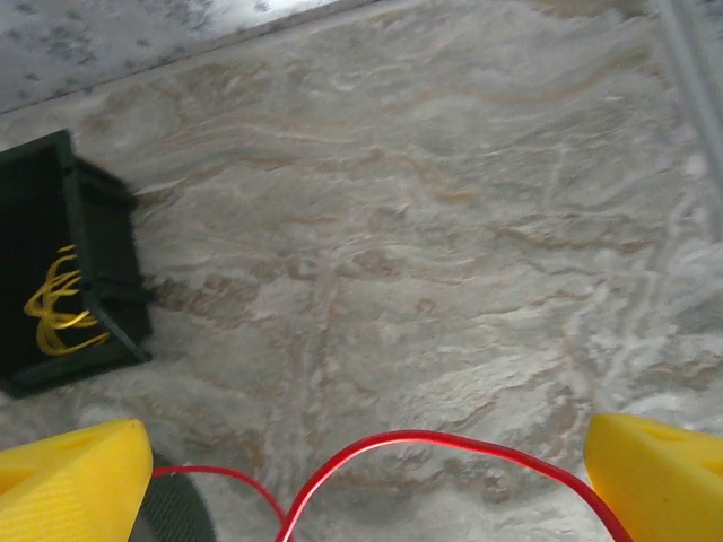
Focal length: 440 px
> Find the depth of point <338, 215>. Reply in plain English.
Around 37.0 cm.
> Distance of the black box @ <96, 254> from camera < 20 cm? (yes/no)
No.
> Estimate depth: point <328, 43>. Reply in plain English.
39.6 cm or so.
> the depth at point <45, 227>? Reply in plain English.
I'd say 40.1 cm.
